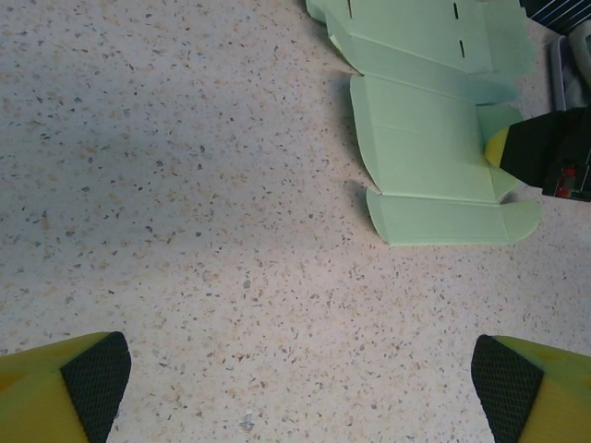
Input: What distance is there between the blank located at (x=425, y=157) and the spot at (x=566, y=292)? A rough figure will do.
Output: Close to 20 centimeters.
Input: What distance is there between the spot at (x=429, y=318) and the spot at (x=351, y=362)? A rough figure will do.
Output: Close to 7 centimeters.
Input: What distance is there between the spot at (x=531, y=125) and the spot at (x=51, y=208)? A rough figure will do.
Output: Close to 33 centimeters.
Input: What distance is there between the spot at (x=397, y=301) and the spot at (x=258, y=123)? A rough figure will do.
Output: Close to 15 centimeters.
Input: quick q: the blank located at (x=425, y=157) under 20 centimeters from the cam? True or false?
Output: False.
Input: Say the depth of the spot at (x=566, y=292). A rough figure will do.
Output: Estimated at 35 centimeters.
